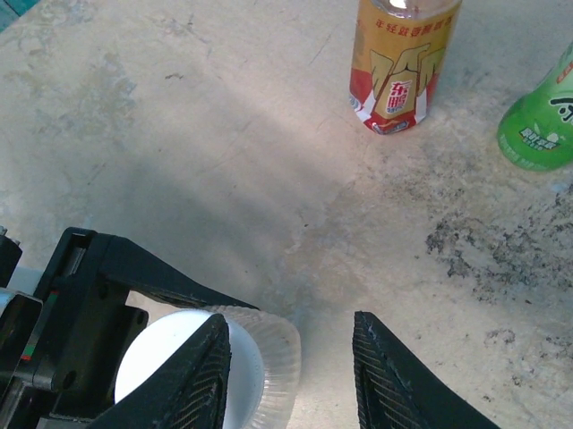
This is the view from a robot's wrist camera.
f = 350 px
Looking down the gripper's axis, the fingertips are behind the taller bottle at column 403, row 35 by 19 centimeters.
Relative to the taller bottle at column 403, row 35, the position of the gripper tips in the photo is lower.
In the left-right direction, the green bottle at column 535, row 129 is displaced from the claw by 19 centimeters to the right.
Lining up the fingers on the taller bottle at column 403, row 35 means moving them 7 centimeters to the right and 7 centimeters up.
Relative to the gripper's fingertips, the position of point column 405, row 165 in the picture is higher.
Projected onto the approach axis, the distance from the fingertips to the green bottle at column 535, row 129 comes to 20 centimeters.
